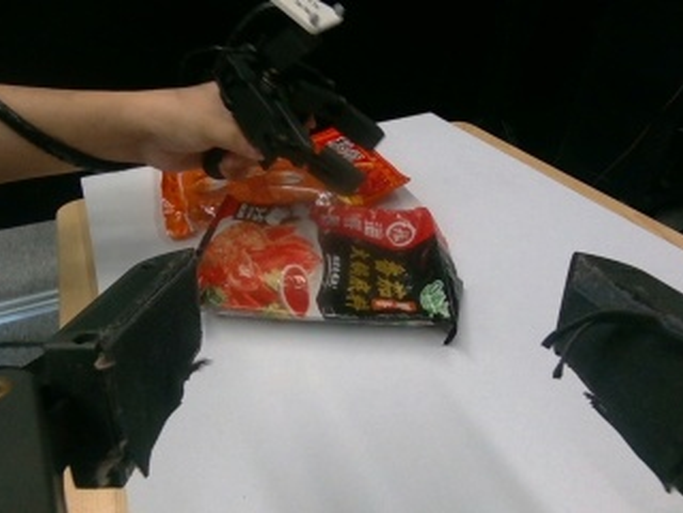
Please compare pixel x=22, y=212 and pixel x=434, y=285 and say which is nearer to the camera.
Pixel x=434, y=285
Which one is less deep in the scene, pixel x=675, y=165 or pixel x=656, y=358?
Pixel x=656, y=358
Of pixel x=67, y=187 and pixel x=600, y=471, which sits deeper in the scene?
Pixel x=67, y=187
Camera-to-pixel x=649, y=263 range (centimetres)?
42.2 centimeters
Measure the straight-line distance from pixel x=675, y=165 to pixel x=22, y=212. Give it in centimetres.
205.7 centimeters
